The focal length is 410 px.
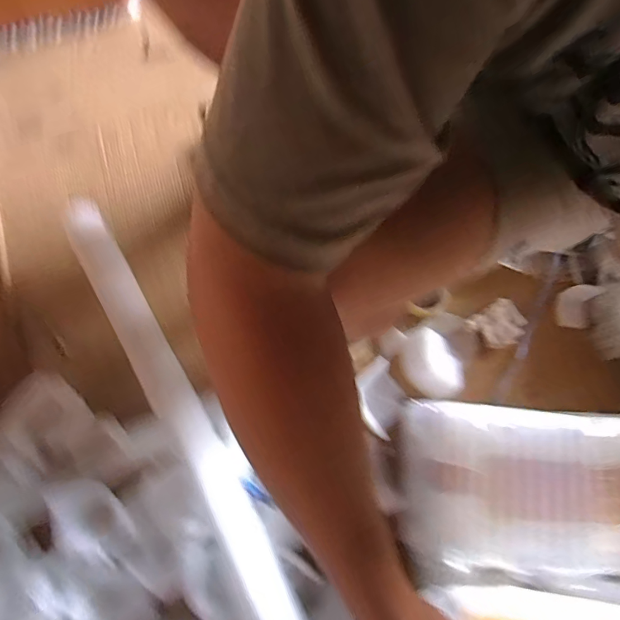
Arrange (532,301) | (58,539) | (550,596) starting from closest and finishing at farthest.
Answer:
1. (550,596)
2. (58,539)
3. (532,301)

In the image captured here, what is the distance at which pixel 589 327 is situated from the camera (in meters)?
0.84

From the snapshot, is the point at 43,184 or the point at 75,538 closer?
the point at 75,538

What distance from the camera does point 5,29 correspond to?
3.094ft

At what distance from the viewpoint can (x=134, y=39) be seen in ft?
3.17

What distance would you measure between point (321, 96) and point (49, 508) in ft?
2.86

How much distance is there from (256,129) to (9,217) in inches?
38.57

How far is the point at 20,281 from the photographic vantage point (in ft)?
2.93

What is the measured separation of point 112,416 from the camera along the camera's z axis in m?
0.78

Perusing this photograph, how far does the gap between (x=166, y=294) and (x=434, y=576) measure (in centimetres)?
71.2

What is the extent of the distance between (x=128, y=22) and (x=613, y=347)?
4.147 feet

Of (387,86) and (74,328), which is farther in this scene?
(74,328)

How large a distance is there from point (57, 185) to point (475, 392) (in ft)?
3.37

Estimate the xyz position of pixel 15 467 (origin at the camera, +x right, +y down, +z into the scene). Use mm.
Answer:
(-528, 283, 736)

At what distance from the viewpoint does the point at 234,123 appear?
0.18 meters

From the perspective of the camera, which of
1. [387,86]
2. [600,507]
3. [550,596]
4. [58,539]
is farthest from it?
[58,539]

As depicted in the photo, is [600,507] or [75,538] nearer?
[600,507]

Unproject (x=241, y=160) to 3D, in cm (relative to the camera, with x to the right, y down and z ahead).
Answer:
(-3.0, -6.5, 17.8)

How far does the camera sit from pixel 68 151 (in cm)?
96.1

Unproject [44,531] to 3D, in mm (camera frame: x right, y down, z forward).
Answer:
(-471, 393, 728)

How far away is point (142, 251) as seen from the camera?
0.87m

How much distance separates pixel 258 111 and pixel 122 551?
0.82m

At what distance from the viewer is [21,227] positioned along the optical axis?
913mm
